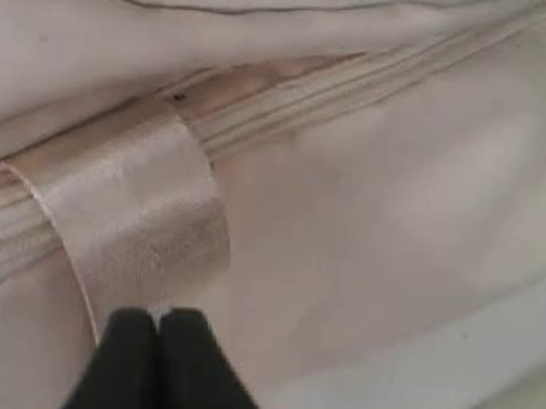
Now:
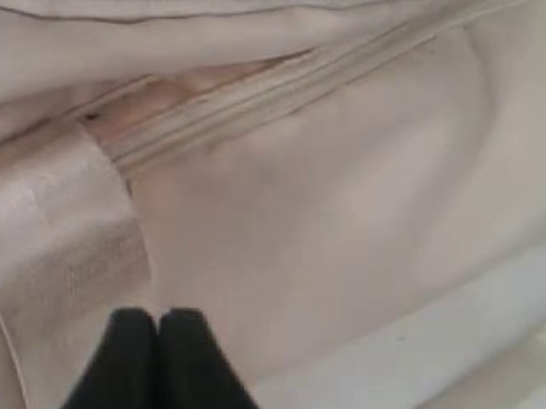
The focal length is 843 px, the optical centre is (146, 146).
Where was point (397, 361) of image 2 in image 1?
[458, 359]
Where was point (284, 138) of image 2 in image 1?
[366, 128]
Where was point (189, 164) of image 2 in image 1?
[271, 149]
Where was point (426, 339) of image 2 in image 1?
[489, 339]
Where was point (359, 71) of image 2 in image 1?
[446, 63]
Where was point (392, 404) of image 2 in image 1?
[451, 402]
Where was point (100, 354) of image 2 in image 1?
on the gripper
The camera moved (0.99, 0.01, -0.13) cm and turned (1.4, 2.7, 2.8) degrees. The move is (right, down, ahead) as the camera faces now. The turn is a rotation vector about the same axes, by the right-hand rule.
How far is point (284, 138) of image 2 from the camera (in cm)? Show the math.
Match in image 1: (366, 128)
Lens distortion: small
Corrected for the turn = (366, 128) rotated by (-1.4, -2.7, -2.8) degrees = (323, 139)
Parallax in x = 323 - 284 = 39 px
Pixels from centre = 323 - 146 = 177 px
Depth = (focal length * move right - pixels from centre * move ahead) / parallax = (843 * 0.99 - 177 * (-0.13)) / 39 = (834.57 - (-23.01)) / 39 = 857.58 / 39 = 22.0 cm
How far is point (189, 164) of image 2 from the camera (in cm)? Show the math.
Match in image 1: (271, 149)
Lens distortion: small
Corrected for the turn = (271, 149) rotated by (-1.4, -2.7, -2.8) degrees = (231, 164)
Parallax in x = 231 - 189 = 42 px
Pixels from centre = 231 - 146 = 85 px
Depth = (focal length * move right - pixels from centre * move ahead) / parallax = (843 * 0.99 - 85 * (-0.13)) / 42 = (834.57 - (-11.05)) / 42 = 845.62 / 42 = 20.1 cm
